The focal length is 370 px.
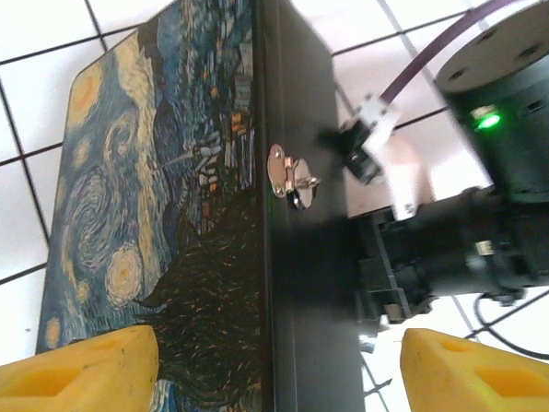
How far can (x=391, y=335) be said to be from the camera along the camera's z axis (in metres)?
0.305

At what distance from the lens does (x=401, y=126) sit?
0.366 m

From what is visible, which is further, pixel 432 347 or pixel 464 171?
pixel 464 171

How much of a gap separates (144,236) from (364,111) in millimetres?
144

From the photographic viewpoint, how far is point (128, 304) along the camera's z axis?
0.165 m

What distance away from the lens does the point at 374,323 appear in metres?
0.211

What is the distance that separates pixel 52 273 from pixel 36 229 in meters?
0.104

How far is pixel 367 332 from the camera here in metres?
0.212

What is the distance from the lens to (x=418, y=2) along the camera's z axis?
1.365ft

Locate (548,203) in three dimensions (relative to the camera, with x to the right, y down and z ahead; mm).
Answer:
(122, -1, 160)

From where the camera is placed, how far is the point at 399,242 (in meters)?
0.200

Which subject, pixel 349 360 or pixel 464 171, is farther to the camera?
pixel 464 171

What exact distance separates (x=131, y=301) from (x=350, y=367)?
0.343ft

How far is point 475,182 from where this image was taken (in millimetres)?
356

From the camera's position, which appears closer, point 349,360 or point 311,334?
point 311,334

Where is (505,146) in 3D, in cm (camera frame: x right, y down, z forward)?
(8.8, -2.3, 13.8)

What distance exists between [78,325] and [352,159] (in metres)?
0.180
